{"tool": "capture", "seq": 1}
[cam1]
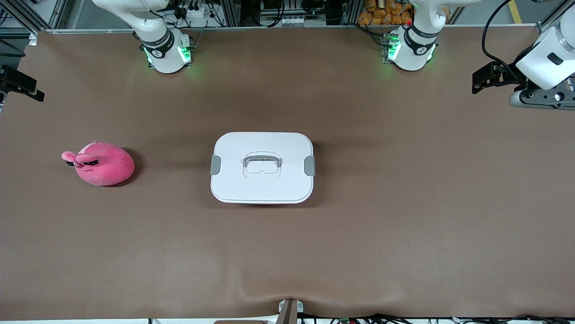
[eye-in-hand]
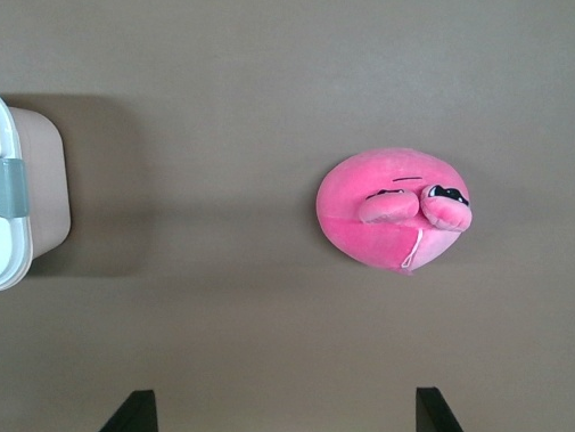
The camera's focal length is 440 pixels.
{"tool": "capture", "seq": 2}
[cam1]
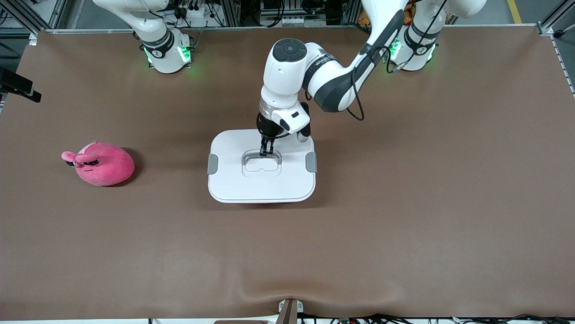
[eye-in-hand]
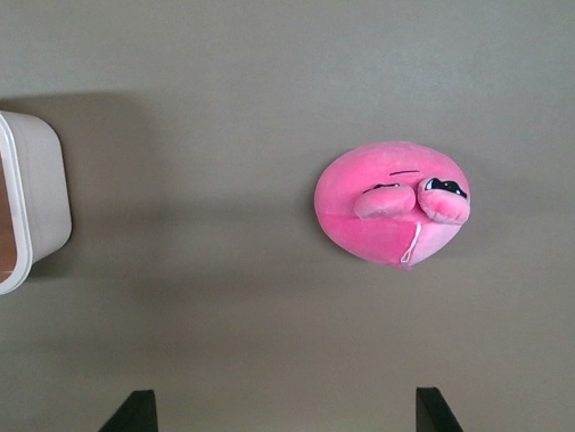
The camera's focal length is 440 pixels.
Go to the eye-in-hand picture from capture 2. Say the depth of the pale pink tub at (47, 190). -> 59.5cm
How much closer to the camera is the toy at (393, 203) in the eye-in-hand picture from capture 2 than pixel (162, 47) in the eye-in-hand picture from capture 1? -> 19.2cm
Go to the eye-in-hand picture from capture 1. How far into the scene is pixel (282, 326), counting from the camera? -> 66.8cm
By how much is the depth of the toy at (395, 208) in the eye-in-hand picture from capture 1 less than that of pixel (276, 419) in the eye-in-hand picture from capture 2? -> 26.5cm
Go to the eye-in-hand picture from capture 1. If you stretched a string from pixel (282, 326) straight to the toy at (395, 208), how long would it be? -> 31.6cm
